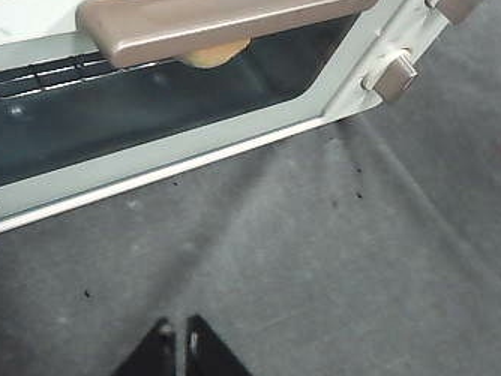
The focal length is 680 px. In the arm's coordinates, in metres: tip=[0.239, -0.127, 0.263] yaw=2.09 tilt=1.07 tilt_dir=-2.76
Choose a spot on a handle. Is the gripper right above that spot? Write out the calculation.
Handle: pixel (165, 24)
Spot straight below the gripper: below the picture
Offset right in the picture ≈ 0.004 m
Offset up in the picture ≈ 0.140 m
Picture right, in the arm's axes = (cos(yaw), sin(yaw)) = (cos(2.09), sin(2.09)) = (-0.496, 0.868)
Picture up, in the arm's axes = (-sin(yaw), cos(yaw)) = (-0.868, -0.496)
Move = offset right · picture right + offset up · picture up = 0.004 · (-0.496, 0.868) + 0.140 · (-0.868, -0.496) = (-0.124, -0.066) m
Goal = tip + move = (0.239, -0.127) + (-0.124, -0.066) = (0.115, -0.193) m
Distance to move = √((-0.124)² + (-0.066)²) = 0.140 m
Lined up (within 0.02 m)? 0.140 ≥ 0.02, so no
